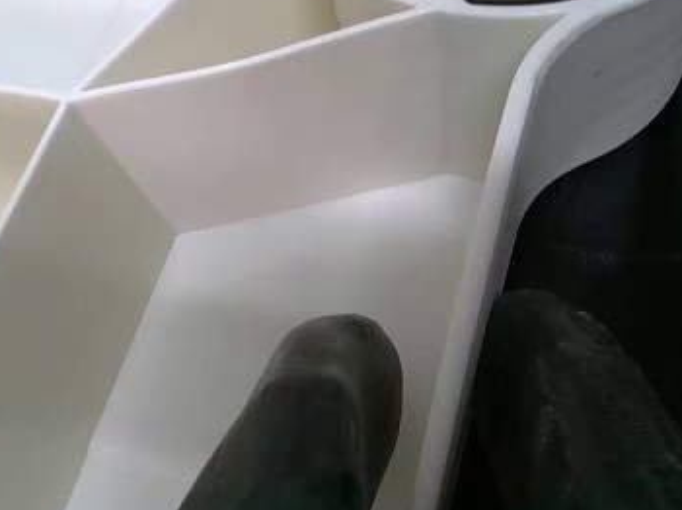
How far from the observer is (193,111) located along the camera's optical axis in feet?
0.40

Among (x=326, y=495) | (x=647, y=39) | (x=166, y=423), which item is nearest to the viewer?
(x=326, y=495)

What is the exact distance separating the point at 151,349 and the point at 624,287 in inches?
3.25

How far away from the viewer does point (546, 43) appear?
94mm

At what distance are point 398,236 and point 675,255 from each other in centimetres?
4.5

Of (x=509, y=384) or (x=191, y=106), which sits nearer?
(x=509, y=384)

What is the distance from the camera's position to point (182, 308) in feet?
0.48

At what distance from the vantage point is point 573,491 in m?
0.06

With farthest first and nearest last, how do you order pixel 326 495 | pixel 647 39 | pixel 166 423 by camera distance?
pixel 166 423
pixel 647 39
pixel 326 495

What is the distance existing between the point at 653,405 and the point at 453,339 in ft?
0.07

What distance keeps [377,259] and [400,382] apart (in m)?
0.05

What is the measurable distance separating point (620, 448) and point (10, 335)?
0.09 metres

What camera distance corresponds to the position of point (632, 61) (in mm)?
105

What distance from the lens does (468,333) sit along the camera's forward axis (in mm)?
83

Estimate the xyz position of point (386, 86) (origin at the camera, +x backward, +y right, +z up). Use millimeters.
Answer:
(-112, 7, 24)

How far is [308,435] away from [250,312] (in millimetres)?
76

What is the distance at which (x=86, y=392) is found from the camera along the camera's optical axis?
0.14 m

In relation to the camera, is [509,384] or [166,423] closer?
[509,384]

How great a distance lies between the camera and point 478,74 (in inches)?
4.28

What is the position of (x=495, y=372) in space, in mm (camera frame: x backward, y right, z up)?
(-82, 16, -12)

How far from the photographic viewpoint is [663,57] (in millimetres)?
109

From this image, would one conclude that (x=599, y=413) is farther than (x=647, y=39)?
No

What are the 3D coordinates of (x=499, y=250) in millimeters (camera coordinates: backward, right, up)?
(-92, 18, 1)
